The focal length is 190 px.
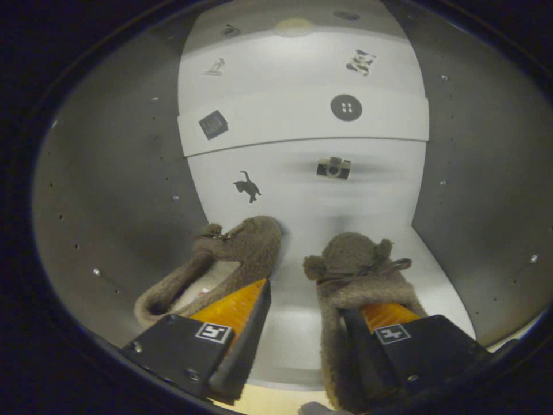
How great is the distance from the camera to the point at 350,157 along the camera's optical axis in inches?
8.10

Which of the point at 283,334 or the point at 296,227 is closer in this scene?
the point at 283,334

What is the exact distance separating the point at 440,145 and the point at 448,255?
15.5cm

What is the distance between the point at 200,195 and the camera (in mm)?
272

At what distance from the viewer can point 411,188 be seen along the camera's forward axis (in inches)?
8.18

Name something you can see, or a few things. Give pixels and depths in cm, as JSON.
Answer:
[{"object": "open shoe cabinet", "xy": [305, 116], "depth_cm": 19.2}, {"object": "button", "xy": [345, 107], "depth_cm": 17.8}, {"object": "cat", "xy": [247, 187], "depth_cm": 24.9}]

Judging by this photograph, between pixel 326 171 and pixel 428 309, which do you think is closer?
pixel 428 309

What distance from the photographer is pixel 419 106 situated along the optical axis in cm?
14.9

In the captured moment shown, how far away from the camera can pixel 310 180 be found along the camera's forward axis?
23.0 cm

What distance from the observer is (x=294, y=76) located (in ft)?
0.557

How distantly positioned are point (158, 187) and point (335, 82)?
26.0 centimetres

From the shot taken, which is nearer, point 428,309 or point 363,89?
point 428,309

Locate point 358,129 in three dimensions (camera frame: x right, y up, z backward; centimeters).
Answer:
(9.4, 10.8, -18.7)

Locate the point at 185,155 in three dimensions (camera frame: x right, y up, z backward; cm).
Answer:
(-13.7, 8.7, -24.1)

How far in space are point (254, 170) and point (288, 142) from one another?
0.060m

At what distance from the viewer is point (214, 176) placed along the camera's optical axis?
25.1 centimetres

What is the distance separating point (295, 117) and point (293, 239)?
0.189m

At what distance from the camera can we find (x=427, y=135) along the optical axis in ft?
0.536
